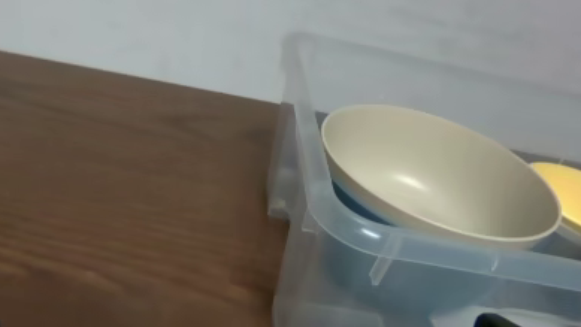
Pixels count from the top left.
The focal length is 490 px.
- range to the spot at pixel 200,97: 58.5 centimeters
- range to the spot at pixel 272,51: 58.8 centimeters
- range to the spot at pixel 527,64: 62.9 centimeters
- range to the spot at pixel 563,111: 46.7 centimeters
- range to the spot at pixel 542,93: 45.6 centimeters
